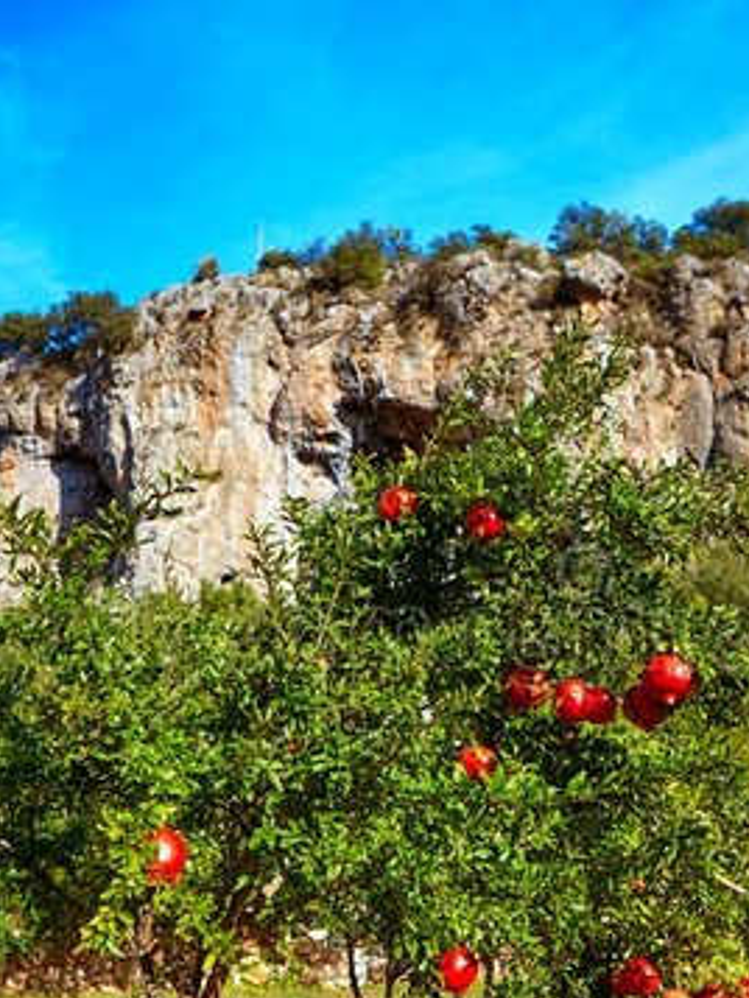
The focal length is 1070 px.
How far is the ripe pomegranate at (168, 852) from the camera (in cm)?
413.3
